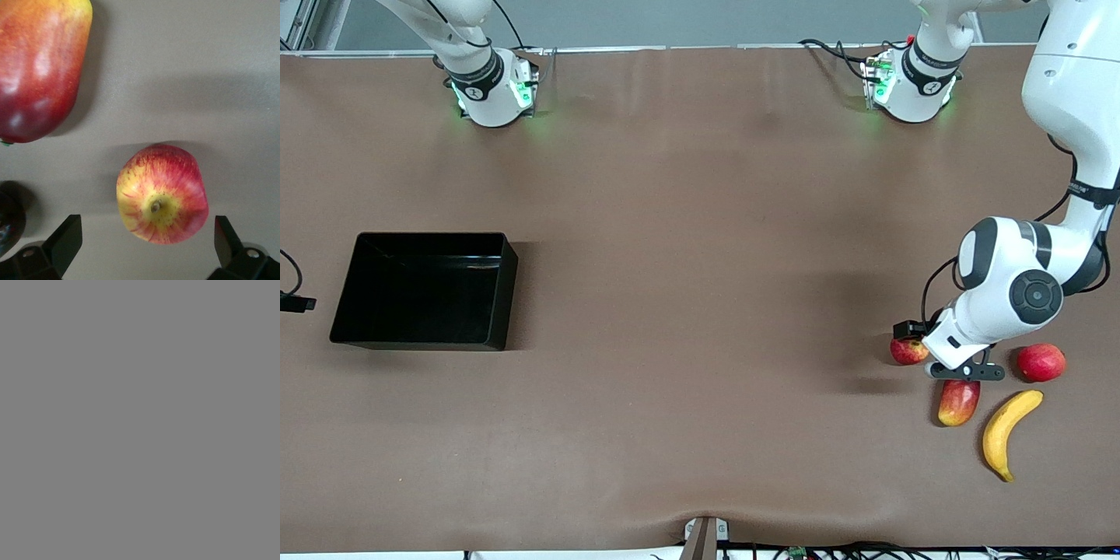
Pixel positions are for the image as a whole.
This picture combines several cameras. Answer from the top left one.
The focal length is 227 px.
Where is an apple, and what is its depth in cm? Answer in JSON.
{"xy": [161, 194], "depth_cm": 15.1}
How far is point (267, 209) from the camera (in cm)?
22.4
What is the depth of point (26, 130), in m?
0.157
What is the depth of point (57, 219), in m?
0.223
